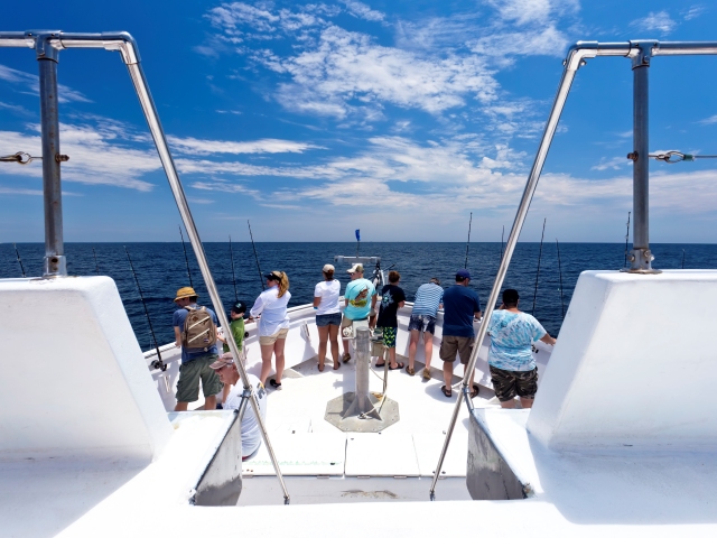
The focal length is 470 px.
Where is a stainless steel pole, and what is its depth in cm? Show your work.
Location: (514, 235)
Edges: (430, 498), (578, 50)
Span in the image = √((578 - 430)² + (498 - 50)²) = 472 px
Real span ≈ 211.5 cm
Distance from the camera = focal length · real span / span in the image = 470 · 211.5 / 472 = 210.6 cm
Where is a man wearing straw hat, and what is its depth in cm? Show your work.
Location: (195, 354)
Edges: (187, 286), (204, 408)
Span in the image = √((204 - 187)² + (408 - 286)²) = 123 px
Real span ≈ 129.5 cm
Distance from the camera = focal length · real span / span in the image = 470 · 129.5 / 123 = 494.8 cm
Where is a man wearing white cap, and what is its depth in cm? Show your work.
Location: (236, 400)
Edges: (227, 358), (258, 448)
Span in the image = √((258 - 227)² + (448 - 358)²) = 95 px
Real span ≈ 84.0 cm
Distance from the camera = focal length · real span / span in the image = 470 · 84.0 / 95 = 415.6 cm
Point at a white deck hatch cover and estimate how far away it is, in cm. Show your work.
Location: (300, 455)
Edges: (242, 463), (345, 451)
Span in the image = √((345 - 242)² + (463 - 451)²) = 104 px
Real span ≈ 89.4 cm
Distance from the camera = focal length · real span / span in the image = 470 · 89.4 / 104 = 404.0 cm
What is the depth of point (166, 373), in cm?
562.9
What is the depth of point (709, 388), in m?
2.25
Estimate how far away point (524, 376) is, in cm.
469.0
